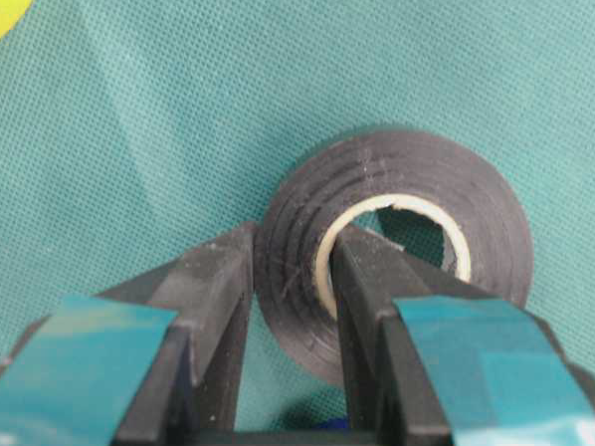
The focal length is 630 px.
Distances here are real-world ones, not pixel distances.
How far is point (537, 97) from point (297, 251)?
75mm

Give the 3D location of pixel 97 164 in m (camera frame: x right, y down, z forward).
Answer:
(-0.052, -0.015, 0.162)

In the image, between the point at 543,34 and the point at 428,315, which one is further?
the point at 543,34

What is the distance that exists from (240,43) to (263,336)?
7.7 centimetres

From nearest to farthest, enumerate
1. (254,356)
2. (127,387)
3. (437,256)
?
(127,387) → (437,256) → (254,356)

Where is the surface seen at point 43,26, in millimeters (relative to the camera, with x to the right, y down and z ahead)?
(-63, -49, 155)

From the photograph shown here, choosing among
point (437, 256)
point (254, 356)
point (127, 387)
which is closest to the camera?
point (127, 387)

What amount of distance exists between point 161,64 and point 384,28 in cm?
5.6

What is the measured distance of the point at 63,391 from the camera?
0.068 metres

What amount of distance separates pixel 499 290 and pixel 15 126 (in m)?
0.124

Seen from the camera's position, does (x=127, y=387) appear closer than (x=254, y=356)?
Yes

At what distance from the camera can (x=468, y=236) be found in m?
0.132

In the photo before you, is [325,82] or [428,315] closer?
[428,315]

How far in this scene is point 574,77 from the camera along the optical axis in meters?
0.157

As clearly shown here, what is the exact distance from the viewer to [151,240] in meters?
0.149

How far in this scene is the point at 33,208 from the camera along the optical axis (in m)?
0.165

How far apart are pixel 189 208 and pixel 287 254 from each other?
0.041 m

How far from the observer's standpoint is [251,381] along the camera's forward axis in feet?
0.577

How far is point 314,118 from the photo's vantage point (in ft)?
0.524

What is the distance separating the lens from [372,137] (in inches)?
5.11

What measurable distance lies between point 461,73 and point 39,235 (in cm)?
11.7

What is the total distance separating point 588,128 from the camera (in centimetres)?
16.0

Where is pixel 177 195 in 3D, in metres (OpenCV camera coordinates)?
(-0.031, -0.007, 0.164)
